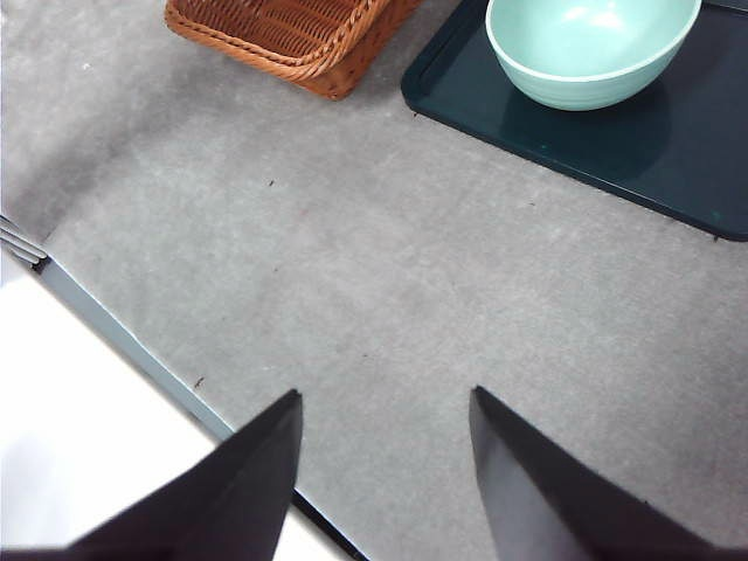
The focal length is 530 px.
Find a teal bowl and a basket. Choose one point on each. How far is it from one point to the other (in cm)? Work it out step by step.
Teal bowl: pixel (580, 55), depth ≈ 36.5 cm
Basket: pixel (323, 49), depth ≈ 36.0 cm
Difference in the image plane ≈ 17.7 cm
Depth difference = 36.5 - 36.0 = 0.5 cm
Total distance = √(difference in the image plane² + depth difference²) = √(17.7² + 0.5²) = 17.7 cm
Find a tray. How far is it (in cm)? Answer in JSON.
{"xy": [666, 149], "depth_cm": 32.4}
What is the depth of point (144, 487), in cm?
33.4
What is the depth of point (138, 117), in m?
0.49
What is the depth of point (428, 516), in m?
0.28
